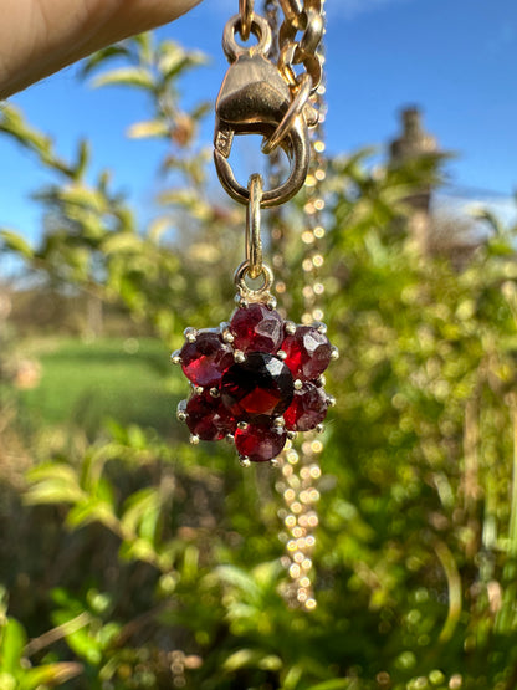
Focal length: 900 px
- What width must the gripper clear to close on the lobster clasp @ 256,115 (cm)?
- I'd say 0.6 centimetres.
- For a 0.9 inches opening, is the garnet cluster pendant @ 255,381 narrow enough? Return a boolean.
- true
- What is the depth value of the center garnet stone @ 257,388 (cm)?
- Somewhere near 6.0 centimetres.
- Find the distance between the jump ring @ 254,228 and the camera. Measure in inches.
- Depth: 2.4 inches.
